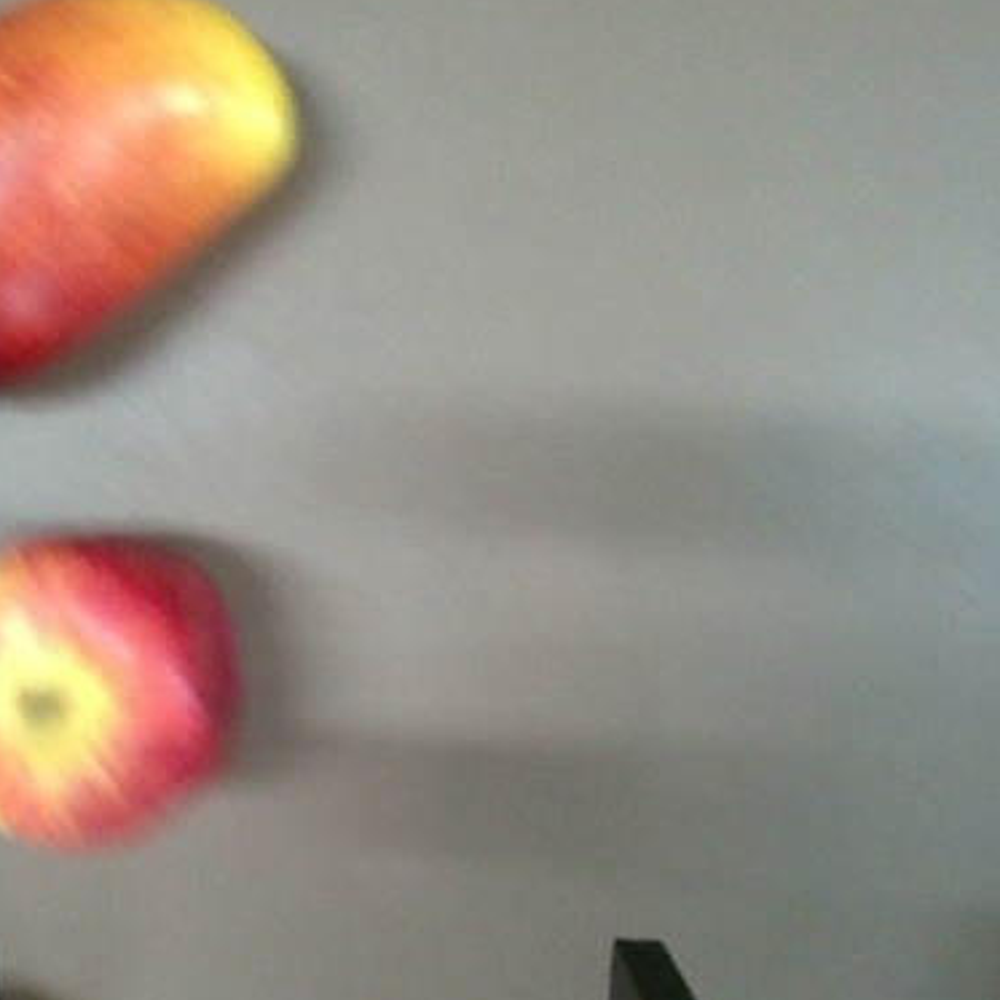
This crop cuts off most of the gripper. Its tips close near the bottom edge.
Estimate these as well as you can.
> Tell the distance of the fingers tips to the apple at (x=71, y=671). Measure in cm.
That's about 8.6 cm.
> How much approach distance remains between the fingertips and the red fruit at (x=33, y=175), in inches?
I'd say 2.2 in.
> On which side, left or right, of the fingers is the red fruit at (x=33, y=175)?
I'd say left.
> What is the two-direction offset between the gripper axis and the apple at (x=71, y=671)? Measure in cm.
Go 5.1 cm left and 4.3 cm up.
